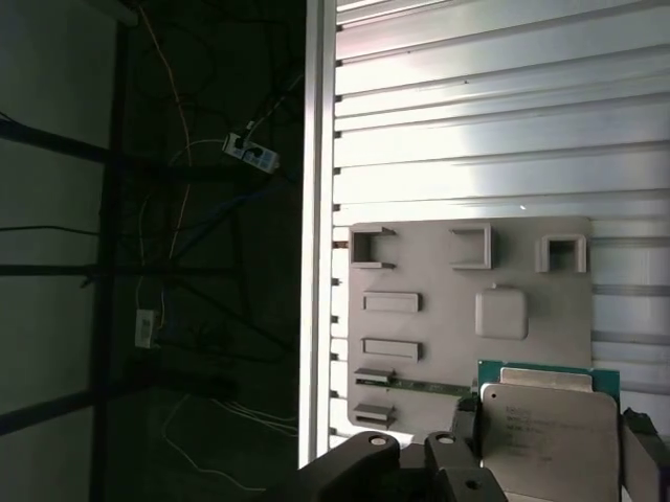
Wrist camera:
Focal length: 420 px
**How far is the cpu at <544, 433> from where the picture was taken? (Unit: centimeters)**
14.0

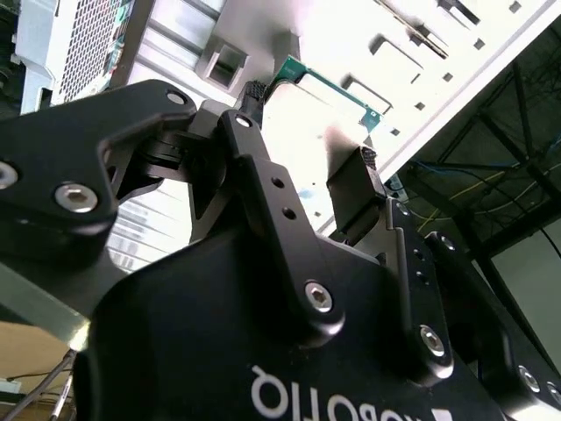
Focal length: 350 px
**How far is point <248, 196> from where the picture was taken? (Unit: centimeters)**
8.9

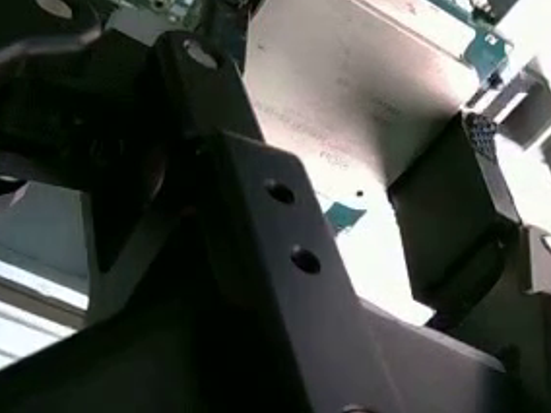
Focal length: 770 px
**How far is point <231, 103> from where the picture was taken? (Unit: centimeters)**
10.7

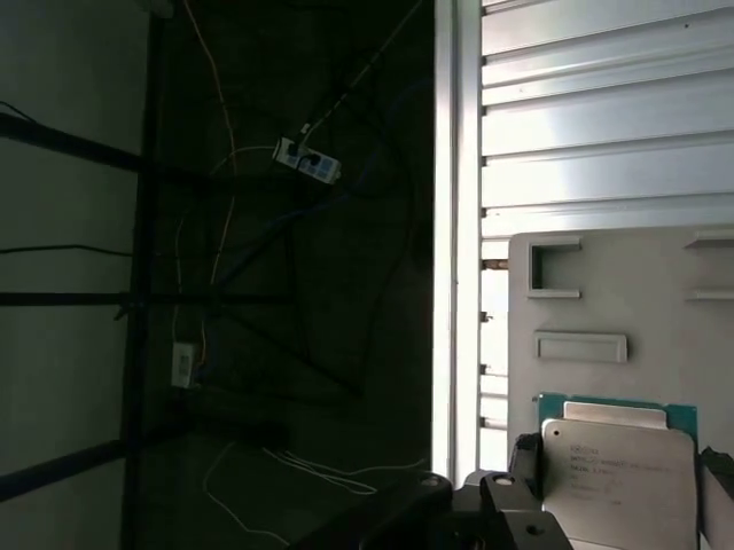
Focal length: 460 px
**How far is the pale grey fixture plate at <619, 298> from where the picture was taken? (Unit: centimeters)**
27.3

